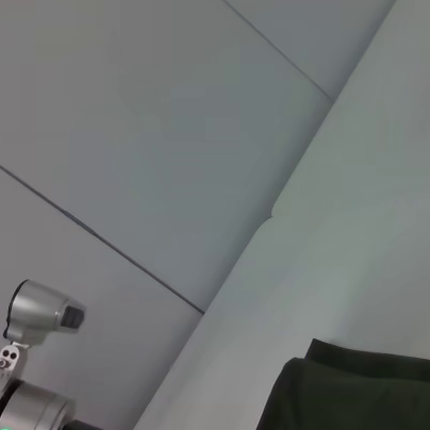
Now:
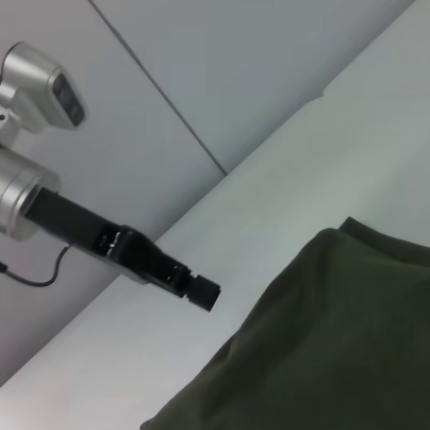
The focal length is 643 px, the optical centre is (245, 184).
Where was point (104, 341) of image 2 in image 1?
out of view
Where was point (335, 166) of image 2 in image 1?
[294, 287]
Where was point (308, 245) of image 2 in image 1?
[282, 379]
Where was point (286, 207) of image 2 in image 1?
[260, 338]
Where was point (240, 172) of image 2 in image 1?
[213, 310]
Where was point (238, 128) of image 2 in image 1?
[202, 267]
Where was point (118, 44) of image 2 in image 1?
[70, 223]
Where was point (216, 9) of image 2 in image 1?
[153, 165]
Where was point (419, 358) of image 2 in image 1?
out of view
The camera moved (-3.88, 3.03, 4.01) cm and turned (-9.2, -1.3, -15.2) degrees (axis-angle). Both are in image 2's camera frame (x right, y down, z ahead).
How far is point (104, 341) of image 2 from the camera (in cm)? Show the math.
Match in image 1: out of view, so can't triangulate
Depth by eye ≈ 66.4 cm
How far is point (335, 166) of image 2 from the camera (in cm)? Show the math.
Match in image 1: (294, 287)
Lens distortion: small
Corrected for the turn = (294, 287) rotated by (9.2, 1.3, 15.2) degrees = (293, 195)
Parallax in x = 293 − 335 = -42 px
Pixels from centre = 293 − 245 = 48 px
Depth = (focal length × move right − pixels from centre × move ahead) ÷ parallax = (643 × (-3.88) − 48 × 4.01) ÷ (-42) = (-2494.84 − 192.48) ÷ (-42) = -2687.32 ÷ (-42) = 64.0 cm
